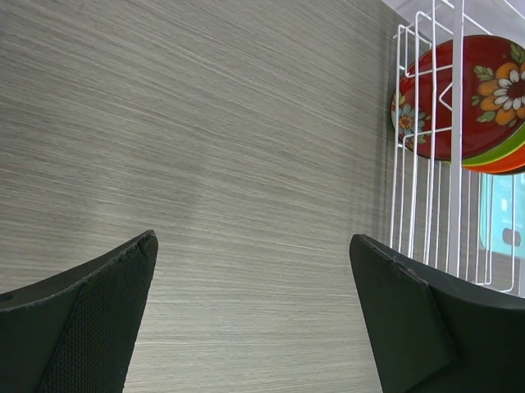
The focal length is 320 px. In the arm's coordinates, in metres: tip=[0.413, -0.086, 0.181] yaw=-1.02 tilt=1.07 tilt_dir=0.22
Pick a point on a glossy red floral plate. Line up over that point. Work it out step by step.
Glossy red floral plate: pixel (493, 59)
Spot straight below the gripper: (164, 233)
Gap right in the picture: about 0.344 m
Gap up in the picture: about 0.204 m
Picture right, in the arm's axes = (cos(yaw), sin(yaw)) = (cos(-1.02), sin(-1.02)) = (0.523, -0.852)
Picture up, in the arm's axes = (-sin(yaw), cos(yaw)) = (0.852, 0.523)
Move = gap right * picture right + gap up * picture up = 0.344 * (0.523, -0.852) + 0.204 * (0.852, 0.523) = (0.354, -0.186) m
Goal = tip + move = (0.413, -0.086) + (0.354, -0.186) = (0.767, -0.272) m
Length of the move = sqrt(0.354^2 + (-0.186)^2) = 0.400 m
Lined up before the move (within 0.02 m)? 0.400 >= 0.02, so no
